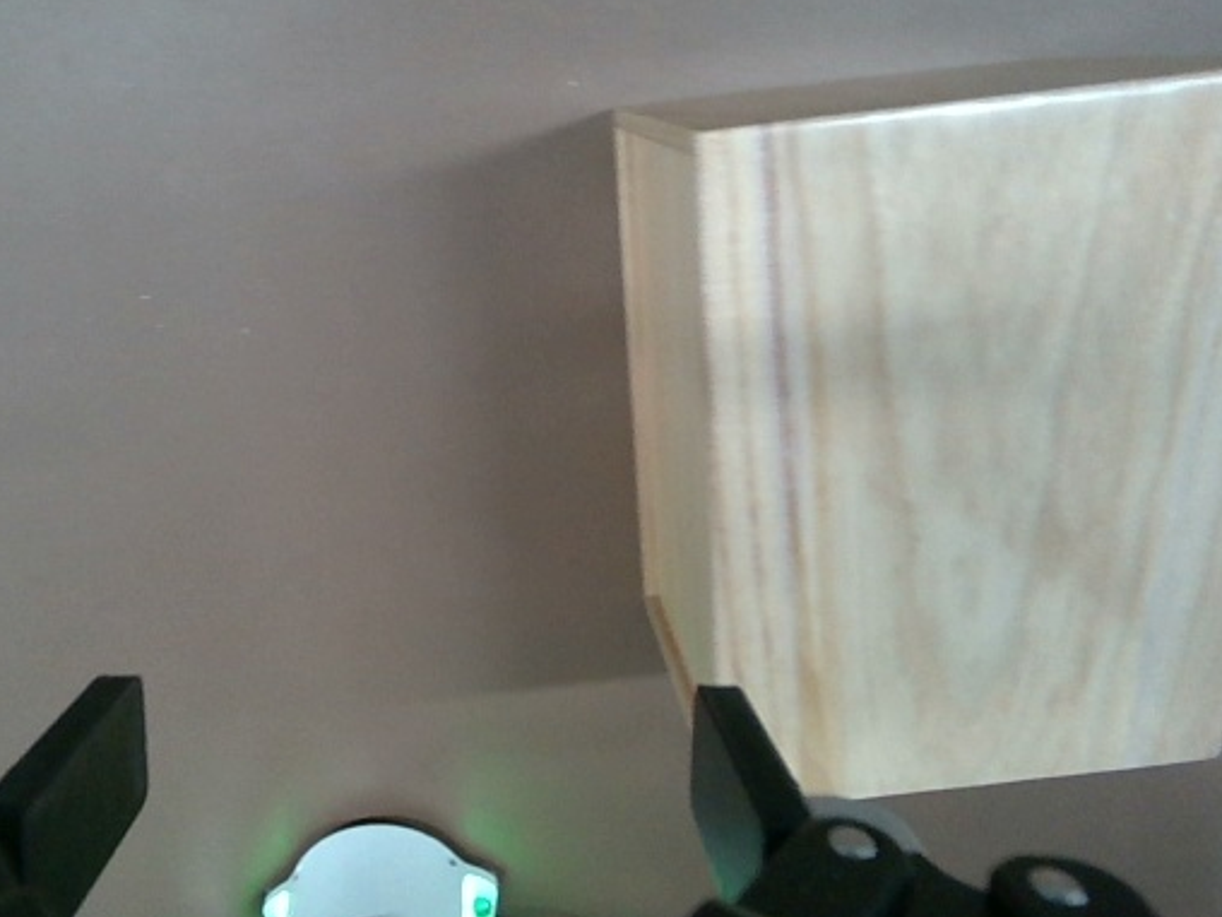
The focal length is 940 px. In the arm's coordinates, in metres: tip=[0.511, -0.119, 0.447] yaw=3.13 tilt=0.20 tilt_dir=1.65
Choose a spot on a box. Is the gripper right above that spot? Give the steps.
Box: at (953, 448)
Spot straight below the gripper: (449, 283)
Gap right in the picture ≈ 0.226 m
Gap up in the picture ≈ -0.040 m
Picture right, in the arm's axes = (cos(yaw), sin(yaw)) = (cos(3.13), sin(3.13)) = (-1.000, 0.012)
Picture up, in the arm's axes = (-sin(yaw), cos(yaw)) = (-0.012, -1.000)
Move = gap right × picture right + gap up × picture up = 0.226 × (-1.000, 0.012) + (-0.040) × (-0.012, -1.000) = (-0.226, 0.043) m
Target = tip + move = (0.511, -0.119) + (-0.226, 0.043) = (0.285, -0.076) m
Length of the move = √((-0.226)² + 0.043²) = 0.230 m
Lined up (within 0.02 m)? 0.230 ≥ 0.02, so no
